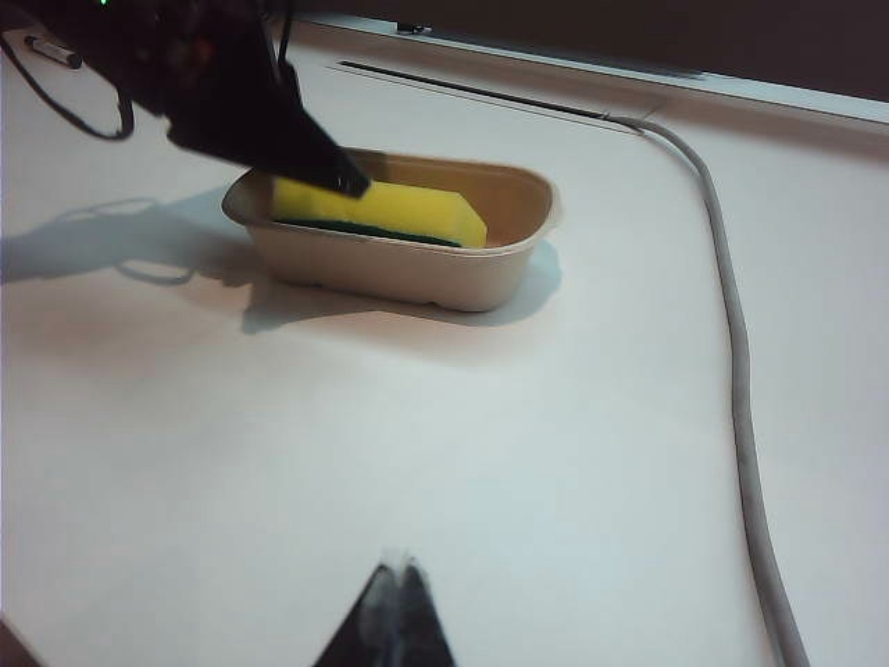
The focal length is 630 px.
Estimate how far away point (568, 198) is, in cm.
46.7
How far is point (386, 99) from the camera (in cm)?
64.8
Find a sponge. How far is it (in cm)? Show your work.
Pixel: (393, 211)
Edges: (274, 195), (483, 222)
Apparent size = √((483 − 274)² + (222 − 195)²) = 211 px
Real size ≈ 11.7 cm
Distance = focal length × real size ÷ apparent size = 630 × 11.7 ÷ 211 = 34.9 cm
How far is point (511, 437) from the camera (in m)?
0.28
